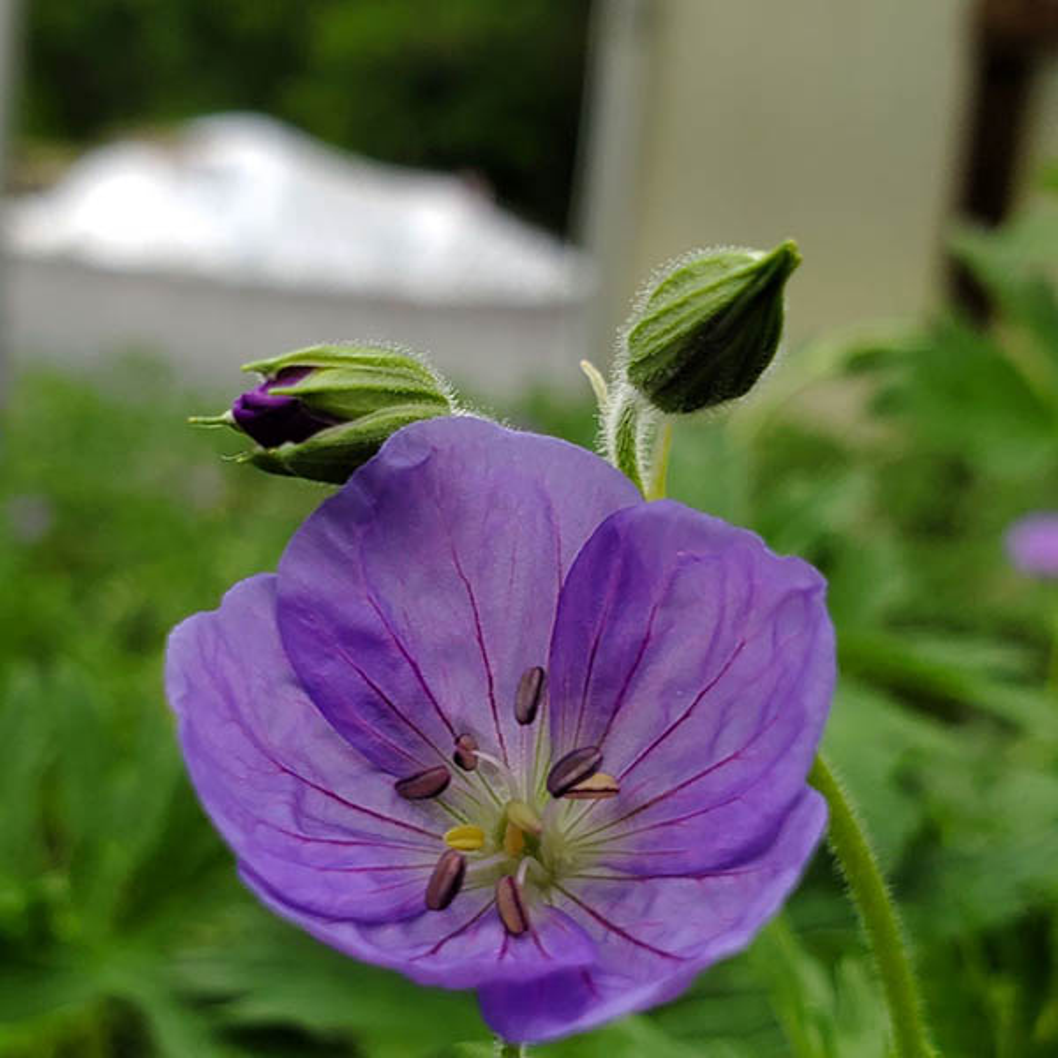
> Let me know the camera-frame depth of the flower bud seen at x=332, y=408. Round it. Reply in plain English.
14 cm from the camera.
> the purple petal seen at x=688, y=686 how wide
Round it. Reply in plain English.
2 cm wide.
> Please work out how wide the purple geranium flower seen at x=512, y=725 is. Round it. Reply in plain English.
That'd be about 4 cm.
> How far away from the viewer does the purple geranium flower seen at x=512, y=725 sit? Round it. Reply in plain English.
It's roughly 15 cm from the lens.
